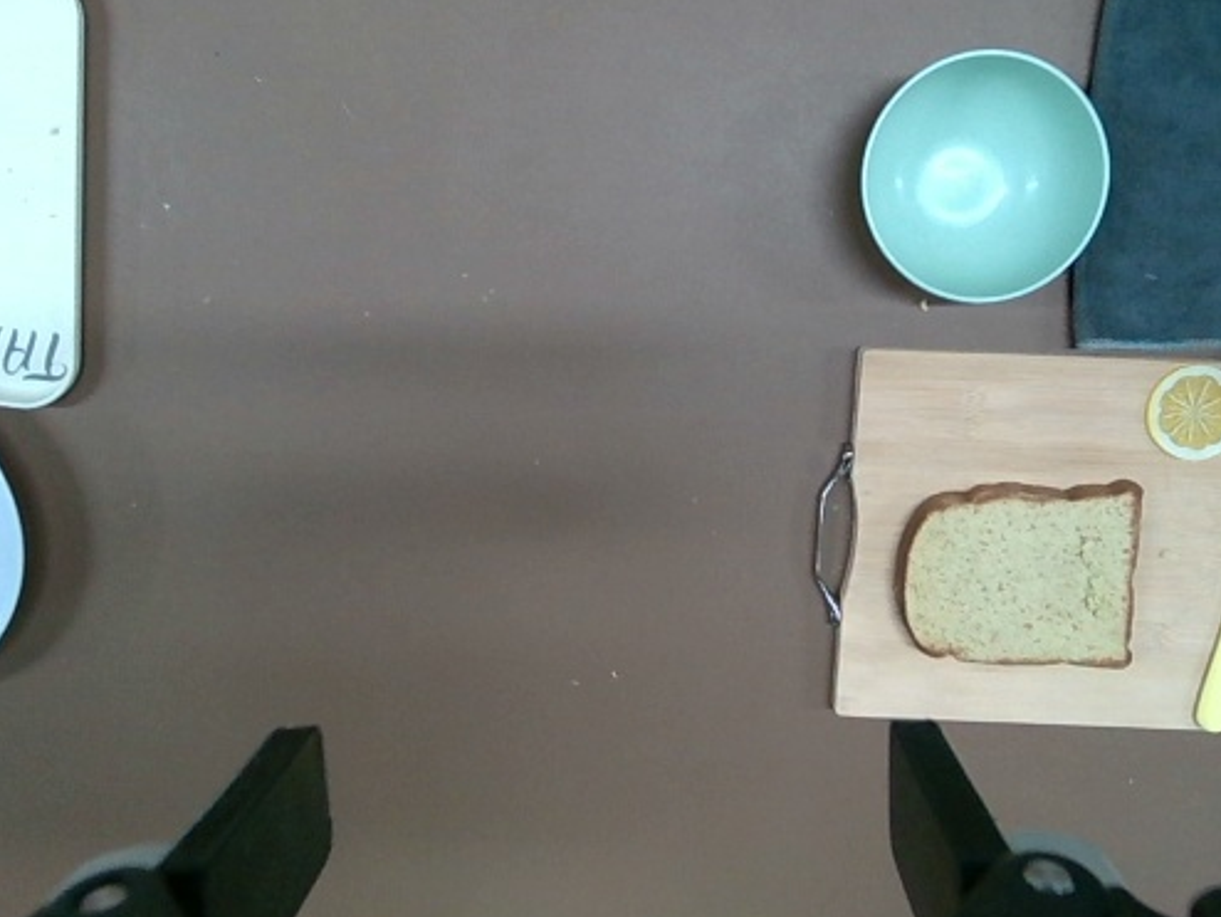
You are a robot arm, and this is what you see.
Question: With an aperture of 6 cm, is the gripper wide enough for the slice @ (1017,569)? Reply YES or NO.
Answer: NO

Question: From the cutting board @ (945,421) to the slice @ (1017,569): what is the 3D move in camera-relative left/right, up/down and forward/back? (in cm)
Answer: 4.9 right, then 9.2 down, then 1.4 forward

